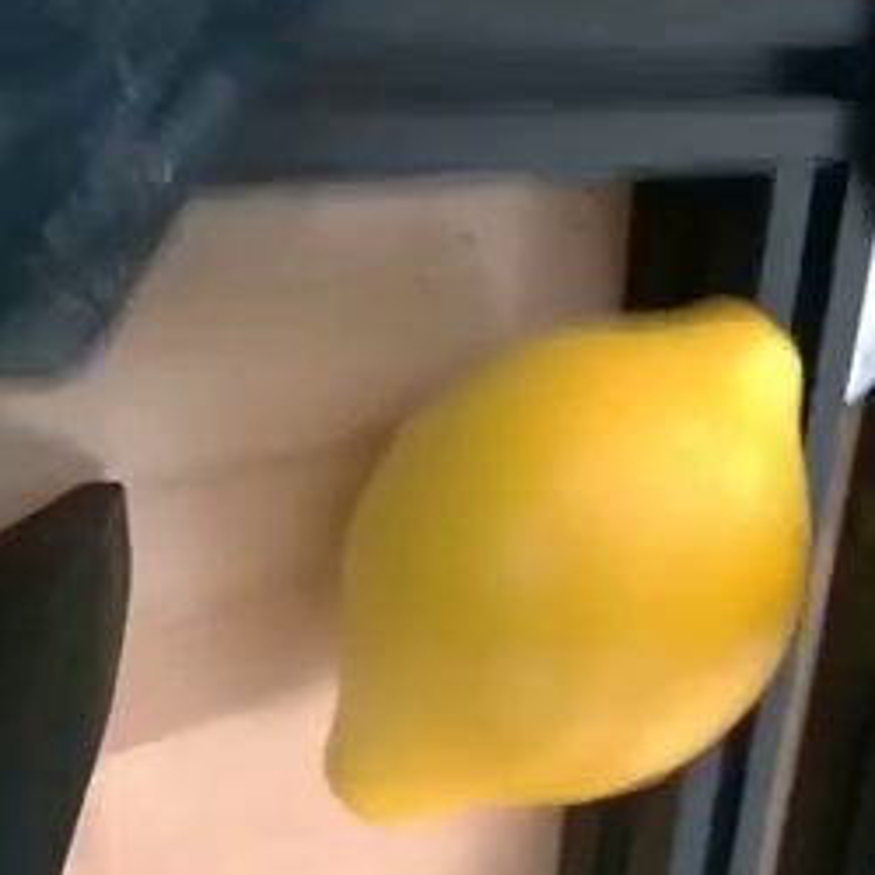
> The yellow lemon at pixel (575,533) less wide than 3 cm?
A: No B: Yes
A
> Camera-to-yellow lemon at pixel (575,533) range?
A: 66.8 cm B: 20.0 cm C: 36.5 cm D: 10.9 cm
D
